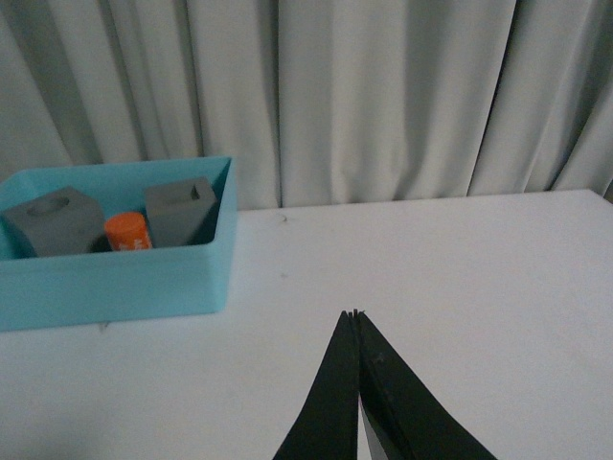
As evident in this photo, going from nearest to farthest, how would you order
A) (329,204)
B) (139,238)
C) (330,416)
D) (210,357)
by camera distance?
(330,416) < (210,357) < (139,238) < (329,204)

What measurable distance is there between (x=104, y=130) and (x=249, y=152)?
20.6 centimetres

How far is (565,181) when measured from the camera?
656 millimetres

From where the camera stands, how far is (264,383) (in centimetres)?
37.0

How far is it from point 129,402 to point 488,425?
0.326 m

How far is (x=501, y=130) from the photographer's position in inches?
22.65

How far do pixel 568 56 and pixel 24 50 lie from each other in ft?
2.359

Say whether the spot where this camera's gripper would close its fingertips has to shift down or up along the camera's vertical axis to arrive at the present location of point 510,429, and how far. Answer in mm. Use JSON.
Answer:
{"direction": "down", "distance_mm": 147}

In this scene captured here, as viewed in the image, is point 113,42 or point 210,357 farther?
point 113,42

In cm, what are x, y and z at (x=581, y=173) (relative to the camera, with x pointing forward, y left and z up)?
(64.8, -47.1, 10.4)

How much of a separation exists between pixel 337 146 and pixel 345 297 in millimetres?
236

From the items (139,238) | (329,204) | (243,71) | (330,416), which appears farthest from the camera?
(329,204)

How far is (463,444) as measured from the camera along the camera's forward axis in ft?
0.194

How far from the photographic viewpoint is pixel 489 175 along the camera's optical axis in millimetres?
632

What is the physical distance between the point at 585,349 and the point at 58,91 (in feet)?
2.369

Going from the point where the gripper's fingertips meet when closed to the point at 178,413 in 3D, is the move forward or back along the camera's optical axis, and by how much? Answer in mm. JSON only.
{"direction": "forward", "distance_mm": 246}

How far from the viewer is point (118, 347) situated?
411 millimetres

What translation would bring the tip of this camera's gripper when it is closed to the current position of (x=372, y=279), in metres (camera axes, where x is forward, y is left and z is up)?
(0.394, -0.076, -0.035)

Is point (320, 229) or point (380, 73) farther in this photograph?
point (320, 229)

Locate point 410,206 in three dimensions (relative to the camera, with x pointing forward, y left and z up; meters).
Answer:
(0.641, -0.174, 0.047)

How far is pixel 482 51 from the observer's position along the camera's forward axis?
19.51 inches

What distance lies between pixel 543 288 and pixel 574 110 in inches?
12.17

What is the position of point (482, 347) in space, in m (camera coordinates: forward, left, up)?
(0.401, -0.185, -0.119)

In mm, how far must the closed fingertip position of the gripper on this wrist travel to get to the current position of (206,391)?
312

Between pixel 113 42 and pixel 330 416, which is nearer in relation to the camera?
pixel 330 416

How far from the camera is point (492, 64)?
506 millimetres

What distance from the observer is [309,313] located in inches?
17.59
